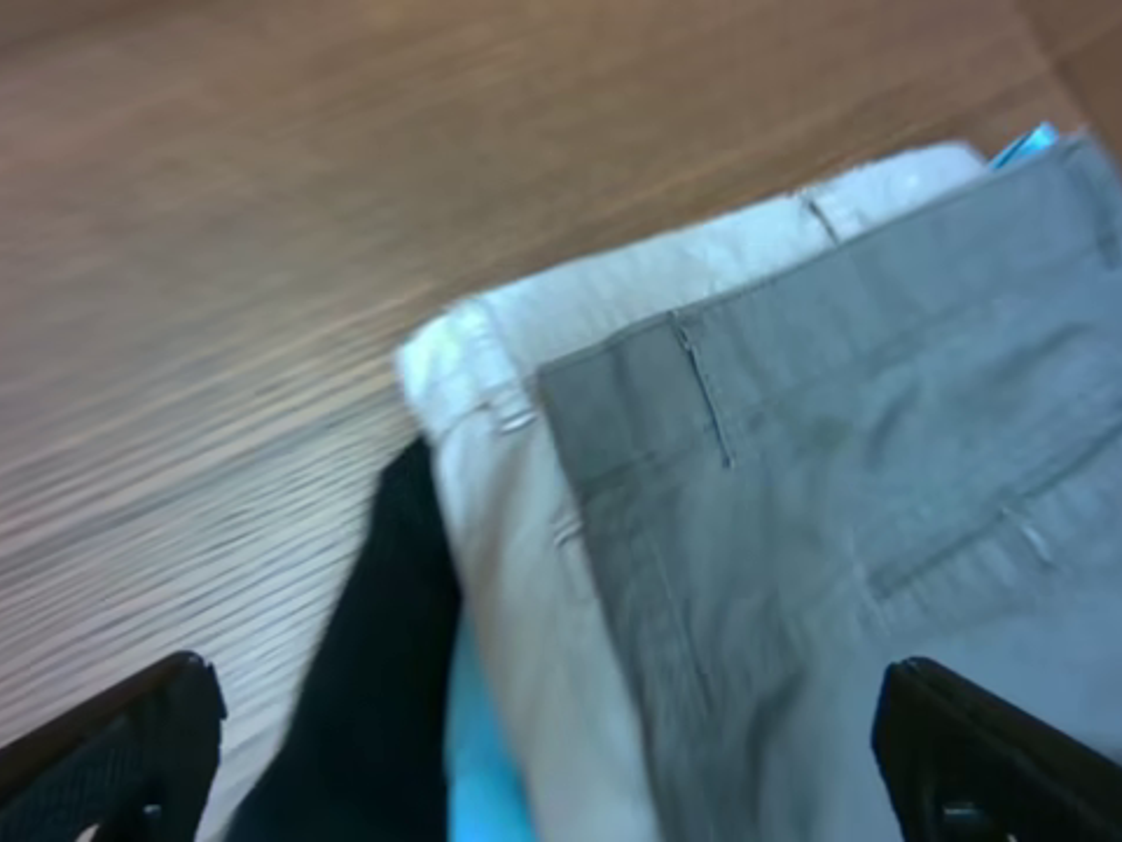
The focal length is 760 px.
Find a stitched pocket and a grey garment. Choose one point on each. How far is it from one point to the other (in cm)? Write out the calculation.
Stitched pocket: pixel (1008, 557), depth ≈ 24.0 cm
Grey garment: pixel (936, 454), depth ≈ 24.1 cm
Offset across the image ≈ 4.0 cm
Depth offset = 24.1 − 24.0 = 0.1 cm
Total distance = √(offset across the image² + depth offset²) = √(4.0² + 0.1²) = 4.0 cm
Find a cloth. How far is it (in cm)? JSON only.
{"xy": [473, 359], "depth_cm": 25.5}
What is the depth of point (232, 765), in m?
0.247
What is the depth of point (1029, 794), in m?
0.067
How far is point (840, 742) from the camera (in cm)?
21.0
